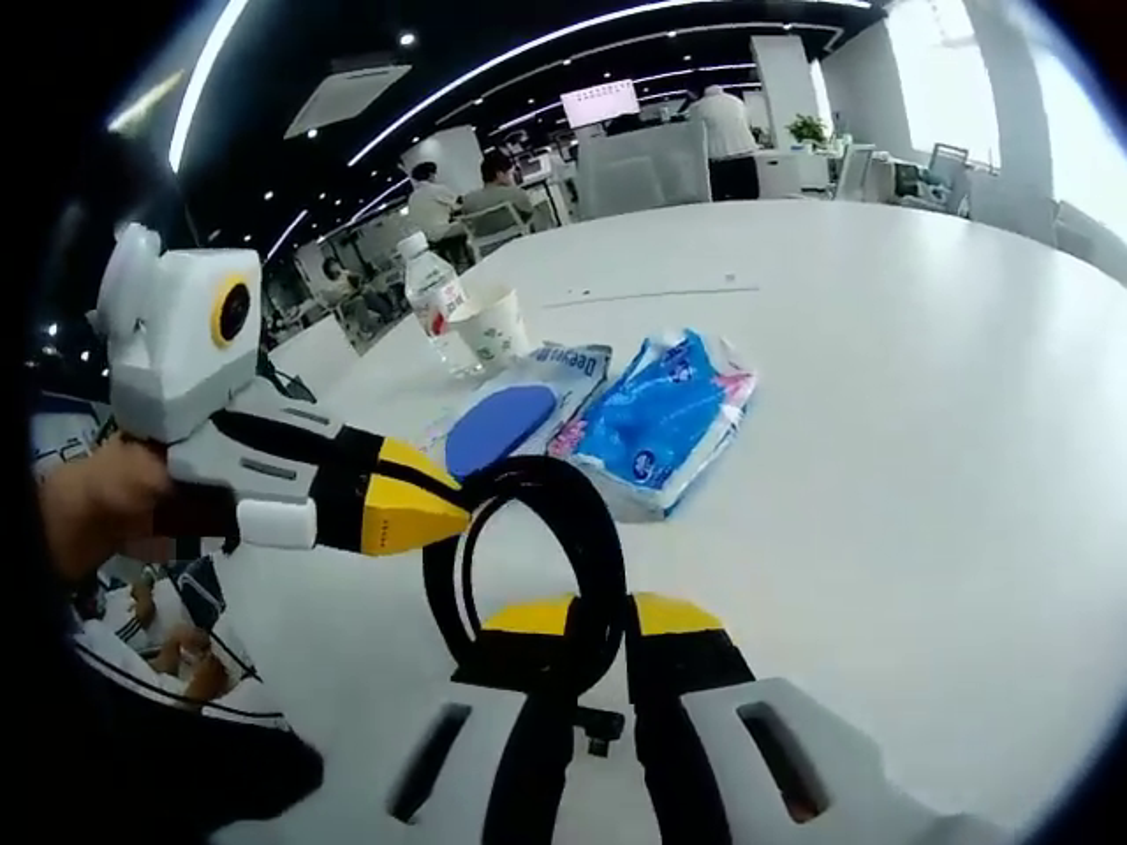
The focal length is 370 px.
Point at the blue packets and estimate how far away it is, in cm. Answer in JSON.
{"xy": [662, 421], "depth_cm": 24.6}
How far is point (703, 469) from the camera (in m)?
0.238
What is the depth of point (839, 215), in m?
0.596
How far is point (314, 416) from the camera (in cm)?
14.2
